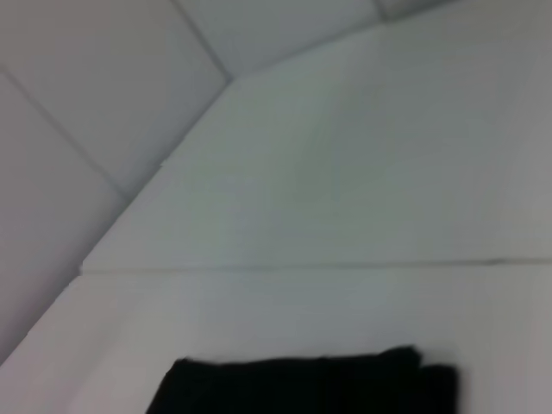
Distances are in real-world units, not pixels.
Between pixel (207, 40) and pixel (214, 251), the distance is 61.1 centimetres.
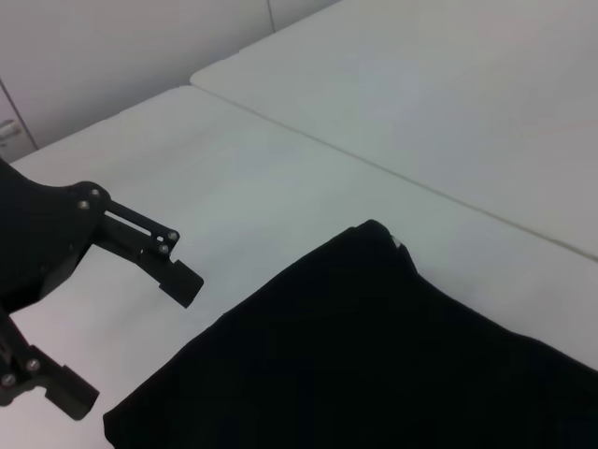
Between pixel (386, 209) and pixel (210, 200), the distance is 16.9 centimetres.
